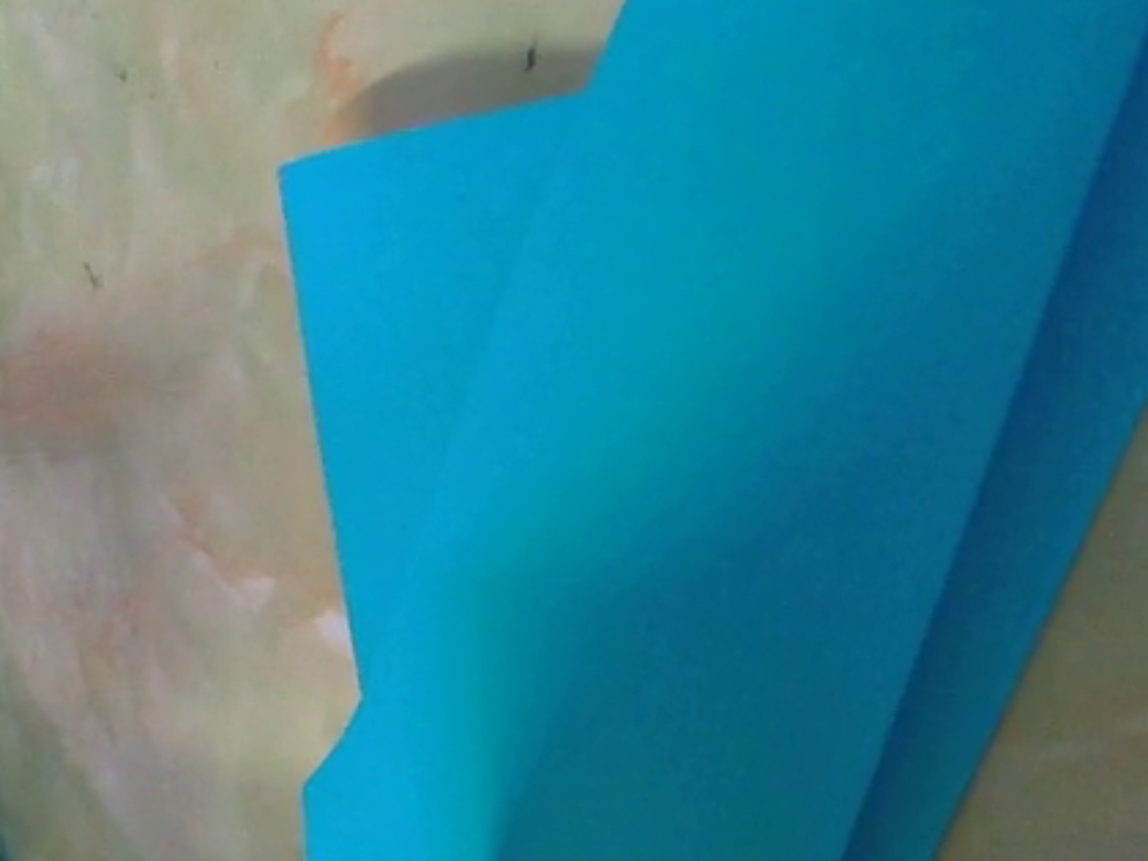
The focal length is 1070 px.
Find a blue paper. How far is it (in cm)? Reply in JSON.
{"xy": [791, 258], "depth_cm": 6.4}
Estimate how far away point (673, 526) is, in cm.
7.2
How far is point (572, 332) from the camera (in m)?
0.075
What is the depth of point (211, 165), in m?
0.125
